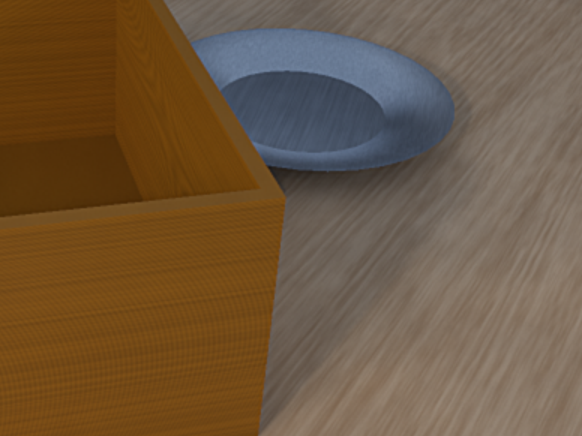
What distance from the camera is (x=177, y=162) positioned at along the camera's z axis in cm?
49.5

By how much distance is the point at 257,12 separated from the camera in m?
0.81

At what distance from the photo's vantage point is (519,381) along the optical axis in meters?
0.49

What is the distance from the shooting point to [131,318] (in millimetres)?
386

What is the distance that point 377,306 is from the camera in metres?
0.53

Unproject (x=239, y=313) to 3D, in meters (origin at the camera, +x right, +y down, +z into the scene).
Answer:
(-0.020, 0.036, 0.403)

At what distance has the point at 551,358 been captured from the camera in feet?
1.67

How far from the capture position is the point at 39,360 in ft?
1.26

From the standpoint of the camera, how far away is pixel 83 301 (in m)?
0.38

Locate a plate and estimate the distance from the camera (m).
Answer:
(326, 98), 0.697 m
